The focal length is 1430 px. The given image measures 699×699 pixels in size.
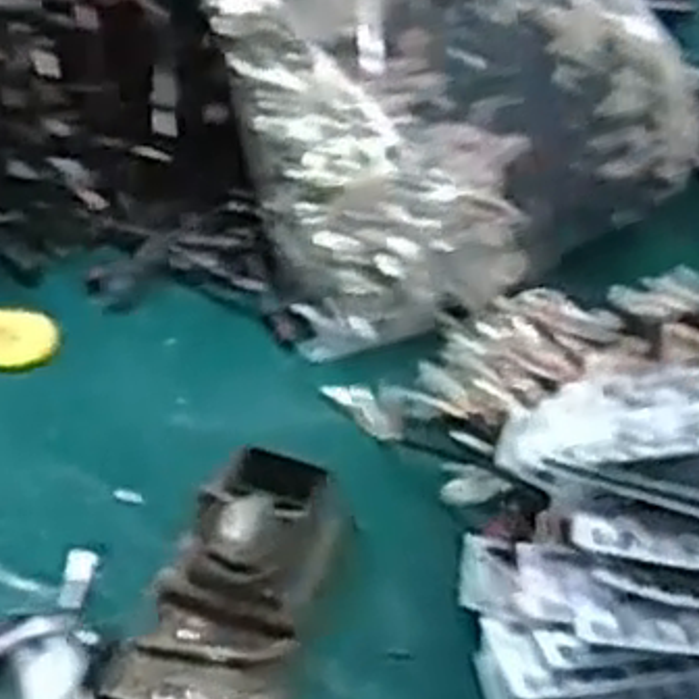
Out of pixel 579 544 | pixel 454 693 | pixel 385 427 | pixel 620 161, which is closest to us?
pixel 579 544

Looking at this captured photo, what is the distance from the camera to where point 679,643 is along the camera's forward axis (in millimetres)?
559

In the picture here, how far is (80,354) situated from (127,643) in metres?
0.201

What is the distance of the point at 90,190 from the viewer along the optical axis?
0.810 metres

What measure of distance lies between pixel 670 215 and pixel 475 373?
26.7cm

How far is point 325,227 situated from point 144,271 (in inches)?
4.30

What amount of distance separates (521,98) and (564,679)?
360 mm

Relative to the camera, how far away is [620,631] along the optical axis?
55.6 centimetres

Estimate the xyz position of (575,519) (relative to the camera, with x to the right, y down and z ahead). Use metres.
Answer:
(0.087, 0.066, 0.572)

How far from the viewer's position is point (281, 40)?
758 millimetres

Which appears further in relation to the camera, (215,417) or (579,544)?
(215,417)

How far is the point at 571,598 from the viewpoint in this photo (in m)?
0.568

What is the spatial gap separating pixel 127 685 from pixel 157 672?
0.045 ft

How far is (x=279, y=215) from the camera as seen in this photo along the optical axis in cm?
75.6

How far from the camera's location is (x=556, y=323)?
739 mm

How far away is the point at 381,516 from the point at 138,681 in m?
0.163

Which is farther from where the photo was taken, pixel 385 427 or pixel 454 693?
pixel 385 427

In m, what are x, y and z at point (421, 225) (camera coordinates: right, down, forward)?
(0.037, -0.066, 0.771)

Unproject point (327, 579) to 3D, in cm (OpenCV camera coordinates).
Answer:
(-1.1, 10.6, 66.1)

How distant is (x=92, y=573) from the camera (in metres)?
0.617

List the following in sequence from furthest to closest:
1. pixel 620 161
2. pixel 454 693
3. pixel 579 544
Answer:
pixel 620 161 > pixel 454 693 > pixel 579 544

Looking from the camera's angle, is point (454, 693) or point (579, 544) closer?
point (579, 544)

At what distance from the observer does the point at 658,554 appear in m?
0.559
